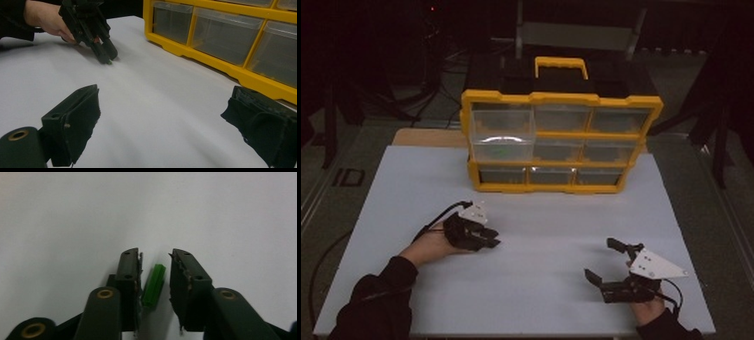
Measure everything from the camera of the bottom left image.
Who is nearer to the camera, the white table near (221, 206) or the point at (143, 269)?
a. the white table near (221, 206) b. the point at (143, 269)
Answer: b. the point at (143, 269)
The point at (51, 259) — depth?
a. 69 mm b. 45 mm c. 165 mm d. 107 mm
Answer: d. 107 mm
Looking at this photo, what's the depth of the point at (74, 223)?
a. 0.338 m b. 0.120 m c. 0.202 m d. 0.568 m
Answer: b. 0.120 m
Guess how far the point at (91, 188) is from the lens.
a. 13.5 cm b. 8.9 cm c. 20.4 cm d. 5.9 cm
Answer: a. 13.5 cm
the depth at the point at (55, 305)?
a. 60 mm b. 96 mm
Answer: b. 96 mm
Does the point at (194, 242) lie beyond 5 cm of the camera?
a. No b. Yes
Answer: b. Yes
